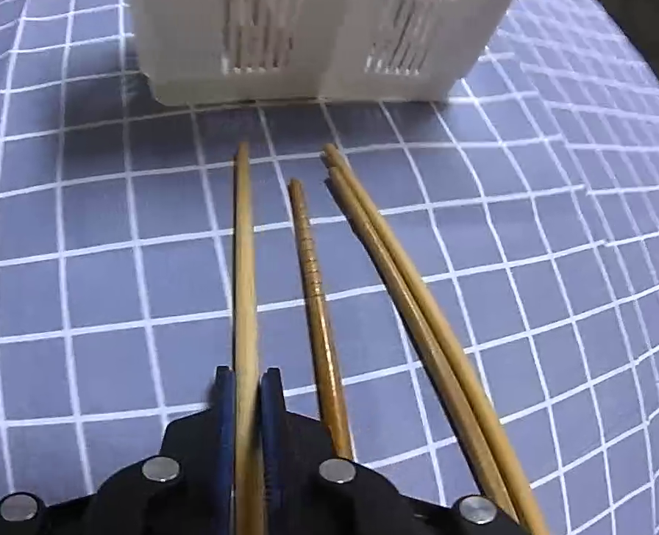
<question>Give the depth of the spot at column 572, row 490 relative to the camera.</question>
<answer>6 in</answer>
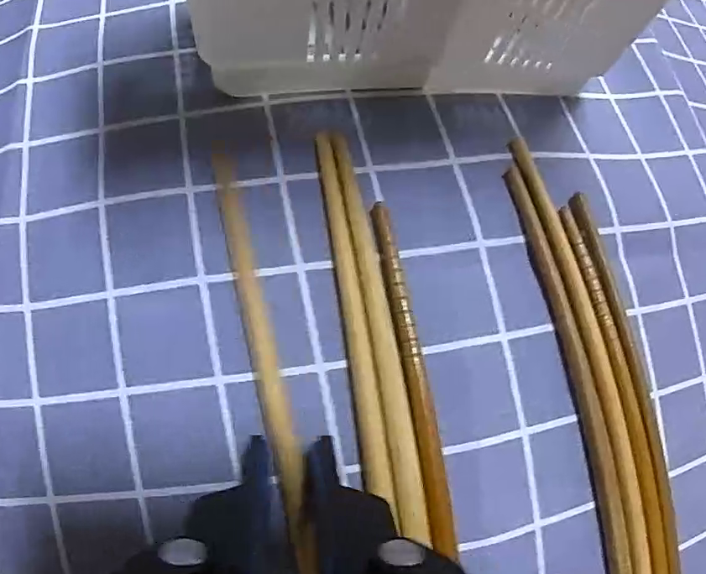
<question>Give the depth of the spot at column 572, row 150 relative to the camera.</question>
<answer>6 in</answer>
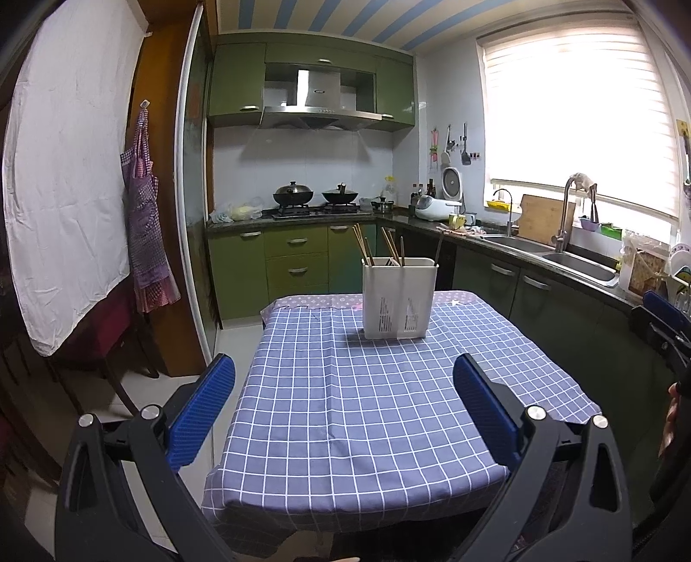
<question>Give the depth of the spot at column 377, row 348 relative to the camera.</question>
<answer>20 in</answer>
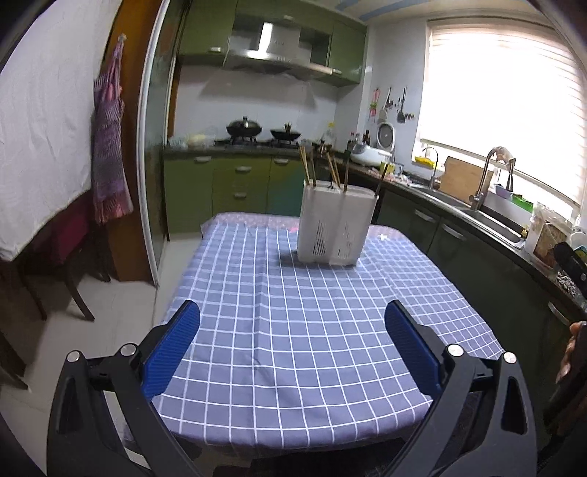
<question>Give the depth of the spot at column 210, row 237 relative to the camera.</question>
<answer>20 in</answer>
